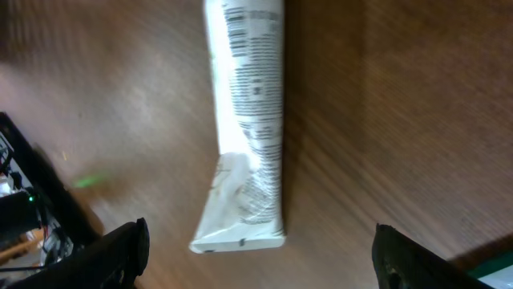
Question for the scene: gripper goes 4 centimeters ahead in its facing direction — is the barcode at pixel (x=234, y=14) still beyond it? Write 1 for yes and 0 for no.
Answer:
1
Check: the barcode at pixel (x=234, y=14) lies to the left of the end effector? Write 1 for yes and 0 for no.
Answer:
1
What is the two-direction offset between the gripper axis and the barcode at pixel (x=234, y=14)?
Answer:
left 1.1 centimeters, up 7.6 centimeters
